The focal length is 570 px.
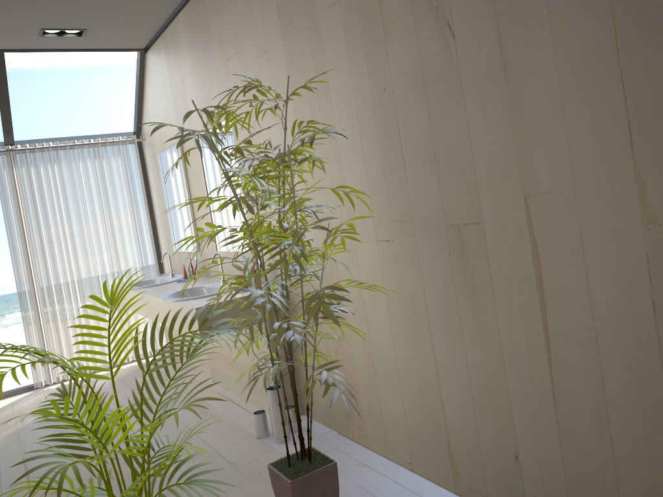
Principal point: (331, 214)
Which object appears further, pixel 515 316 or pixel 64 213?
pixel 64 213

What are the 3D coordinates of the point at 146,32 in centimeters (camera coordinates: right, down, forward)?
(-146, -143, 451)

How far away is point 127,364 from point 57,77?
1139 cm

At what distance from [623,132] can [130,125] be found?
14.8m

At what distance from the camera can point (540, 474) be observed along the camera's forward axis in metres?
1.90

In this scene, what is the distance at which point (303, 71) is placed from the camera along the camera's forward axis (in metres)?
2.79

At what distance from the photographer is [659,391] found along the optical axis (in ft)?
4.97

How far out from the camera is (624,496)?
165 cm

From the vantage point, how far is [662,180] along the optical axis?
4.67ft

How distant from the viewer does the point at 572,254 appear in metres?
1.67

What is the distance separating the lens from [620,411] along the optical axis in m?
1.62

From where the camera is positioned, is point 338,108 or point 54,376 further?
point 54,376

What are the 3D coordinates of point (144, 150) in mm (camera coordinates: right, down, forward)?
(-1788, -610, 5485)

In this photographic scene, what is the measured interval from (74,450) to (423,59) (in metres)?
3.02

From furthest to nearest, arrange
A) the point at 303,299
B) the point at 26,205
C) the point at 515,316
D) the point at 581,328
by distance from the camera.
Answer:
the point at 26,205, the point at 303,299, the point at 515,316, the point at 581,328

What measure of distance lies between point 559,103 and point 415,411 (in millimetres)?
1448

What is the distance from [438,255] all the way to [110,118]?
1422 centimetres

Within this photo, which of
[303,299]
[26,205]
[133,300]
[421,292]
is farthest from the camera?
[26,205]

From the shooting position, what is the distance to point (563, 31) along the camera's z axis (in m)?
1.59

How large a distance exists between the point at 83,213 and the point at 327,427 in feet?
10.5

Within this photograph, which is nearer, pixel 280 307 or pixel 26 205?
pixel 280 307

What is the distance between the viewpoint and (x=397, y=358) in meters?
2.50

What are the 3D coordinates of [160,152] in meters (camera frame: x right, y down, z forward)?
(-1.51, -0.54, 5.06)
